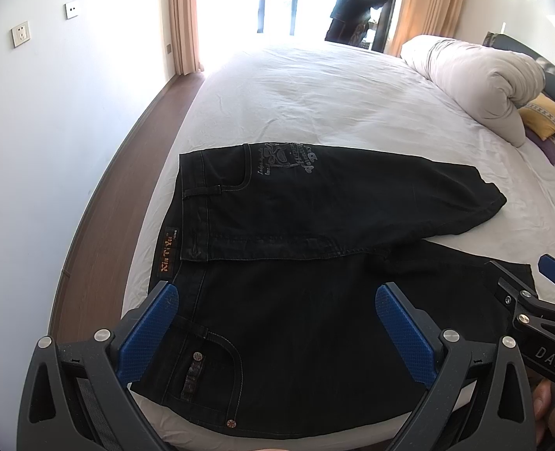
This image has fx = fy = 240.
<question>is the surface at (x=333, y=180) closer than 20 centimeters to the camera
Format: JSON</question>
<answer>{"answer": false}</answer>
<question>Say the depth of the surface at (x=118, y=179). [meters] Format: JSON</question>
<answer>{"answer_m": 1.215}</answer>
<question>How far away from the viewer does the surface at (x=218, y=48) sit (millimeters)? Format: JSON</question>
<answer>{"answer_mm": 2044}</answer>
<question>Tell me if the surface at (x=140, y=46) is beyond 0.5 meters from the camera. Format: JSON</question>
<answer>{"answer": true}</answer>
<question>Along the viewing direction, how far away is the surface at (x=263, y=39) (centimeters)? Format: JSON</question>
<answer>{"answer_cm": 105.5}</answer>
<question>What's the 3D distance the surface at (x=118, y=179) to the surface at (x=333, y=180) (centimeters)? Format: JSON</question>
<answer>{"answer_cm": 136.1}</answer>
